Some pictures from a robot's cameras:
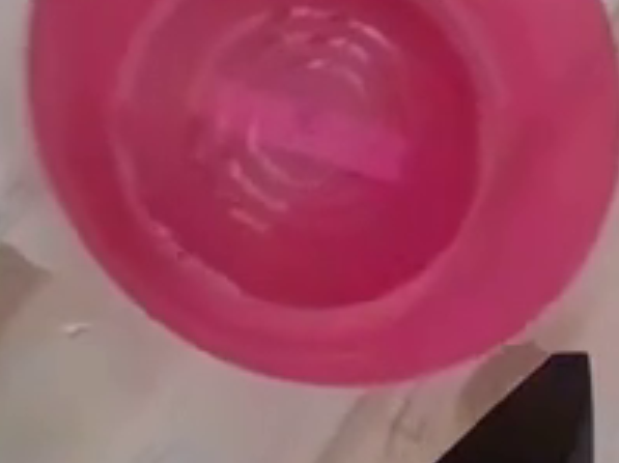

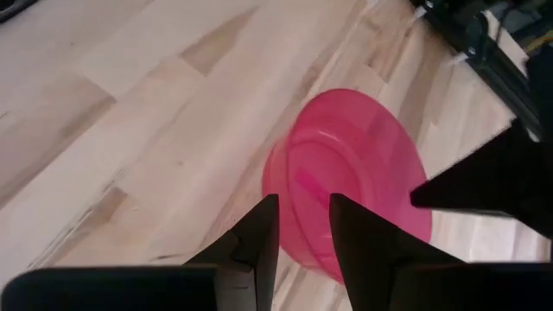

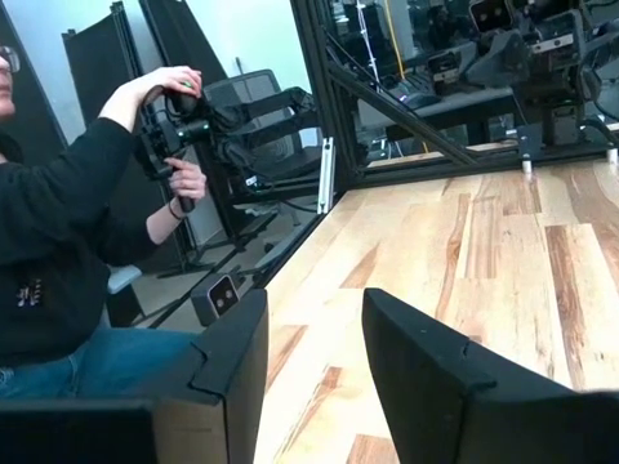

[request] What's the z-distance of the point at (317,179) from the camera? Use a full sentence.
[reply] The depth at the point at (317,179) is 86.8cm.
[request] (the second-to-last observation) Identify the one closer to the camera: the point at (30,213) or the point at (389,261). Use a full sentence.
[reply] Of the point at (389,261) and the point at (30,213), the one nearer the lens is the point at (389,261).
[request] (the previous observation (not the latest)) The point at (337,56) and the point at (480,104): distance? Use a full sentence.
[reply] In the real scene, the point at (337,56) and the point at (480,104) are separated by 29.8cm, point to point.
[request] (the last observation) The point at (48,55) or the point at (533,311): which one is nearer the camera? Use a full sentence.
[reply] Of the point at (48,55) and the point at (533,311), the camera is closer to the point at (533,311).
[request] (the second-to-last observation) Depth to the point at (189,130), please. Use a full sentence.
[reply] The camera sees the point at (189,130) at a depth of 25.4cm.
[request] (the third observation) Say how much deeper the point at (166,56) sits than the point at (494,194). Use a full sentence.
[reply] The range offset of the point at (166,56) beyond the point at (494,194) is 198.7cm.
